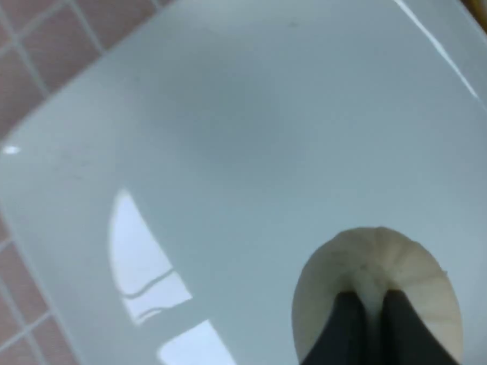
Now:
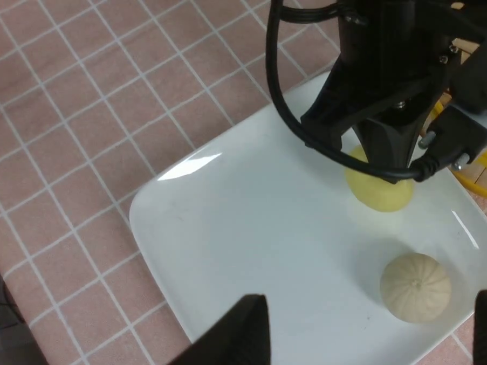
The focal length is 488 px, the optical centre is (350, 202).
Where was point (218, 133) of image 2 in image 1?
[136, 26]
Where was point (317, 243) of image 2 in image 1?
[290, 220]
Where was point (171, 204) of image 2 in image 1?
[73, 151]
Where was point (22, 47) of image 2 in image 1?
out of view
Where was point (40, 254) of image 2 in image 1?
out of view
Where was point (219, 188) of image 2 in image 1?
[140, 125]
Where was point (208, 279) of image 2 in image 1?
[132, 269]
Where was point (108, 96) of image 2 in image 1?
out of view
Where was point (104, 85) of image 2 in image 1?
out of view
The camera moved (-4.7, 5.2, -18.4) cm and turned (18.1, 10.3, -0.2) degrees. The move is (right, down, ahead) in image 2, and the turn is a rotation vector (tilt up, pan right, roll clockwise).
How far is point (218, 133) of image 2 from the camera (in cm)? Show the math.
Match in image 1: (136, 26)
Lens distortion: small
With the camera's turn undone = (136, 26) rotated by (-18.1, -10.3, 0.2) degrees = (39, 178)
Shift in x = 39 − 218 = -179 px
Pixels from centre = 39 − 350 = -311 px
Depth = (focal length × move right − pixels from centre × move ahead) ÷ shift = (488 × (-4.7) − (-311) × (-18.4)) ÷ (-179) = (-2293.6 − 5722.4) ÷ (-179) = -8016 ÷ (-179) = 44.8 cm
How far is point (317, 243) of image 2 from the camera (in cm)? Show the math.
Match in image 1: (290, 220)
Lens distortion: small
With the camera's turn undone = (290, 220) rotated by (-18.1, -10.3, 0.2) degrees = (190, 386)
Shift in y = 386 − 243 = 143 px
Pixels from centre = 386 − 202 = 184 px
Depth = (focal length × move down − pixels from centre × move ahead) ÷ shift = (488 × 5.2 − 184 × (-18.4)) ÷ 143 = (2537.6 − (-3385.6)) ÷ 143 = 5923.2 ÷ 143 = 41.4 cm
